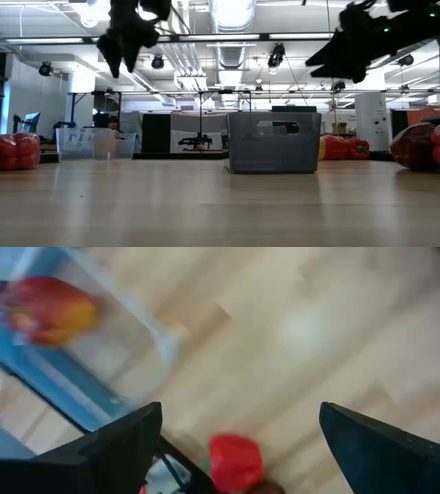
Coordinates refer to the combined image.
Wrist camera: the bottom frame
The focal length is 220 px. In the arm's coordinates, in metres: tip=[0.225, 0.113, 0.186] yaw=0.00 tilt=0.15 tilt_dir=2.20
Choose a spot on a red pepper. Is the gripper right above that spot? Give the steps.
Red pepper: pixel (234, 461)
Where the gripper would land: (242, 354)
Error right in the picture: about -0.008 m
Error up in the picture: about -0.134 m
Picture right, in the arm's axes = (cos(yaw), sin(yaw)) = (cos(0.00), sin(0.00)) = (1.000, 0.000)
Picture up, in the arm's axes = (-sin(yaw), cos(yaw)) = (0.000, 1.000)
Move = error right * picture right + error up * picture up = -0.008 * (1.000, 0.000) + (-0.134) * (0.000, 1.000) = (-0.008, -0.134) m
Target = tip + move = (0.225, 0.113) + (-0.008, -0.134) = (0.217, -0.021) m
Length of the move = sqrt((-0.008)^2 + (-0.134)^2) = 0.134 m
Lined up (within 0.02 m)? 0.134 >= 0.02, so no
